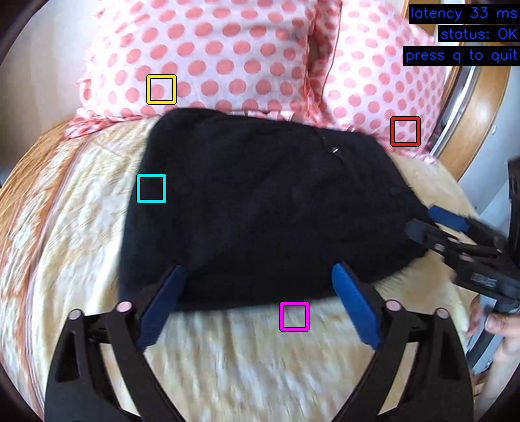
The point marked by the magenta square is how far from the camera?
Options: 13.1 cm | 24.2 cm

13.1 cm

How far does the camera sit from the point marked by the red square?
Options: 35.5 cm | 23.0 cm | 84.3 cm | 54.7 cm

35.5 cm

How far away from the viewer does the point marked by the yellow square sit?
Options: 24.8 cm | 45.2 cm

24.8 cm

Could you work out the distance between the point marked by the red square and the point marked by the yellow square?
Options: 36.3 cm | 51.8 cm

51.8 cm

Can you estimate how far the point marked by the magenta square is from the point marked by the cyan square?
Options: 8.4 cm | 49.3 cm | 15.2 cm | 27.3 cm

15.2 cm

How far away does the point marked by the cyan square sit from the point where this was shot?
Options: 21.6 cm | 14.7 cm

14.7 cm

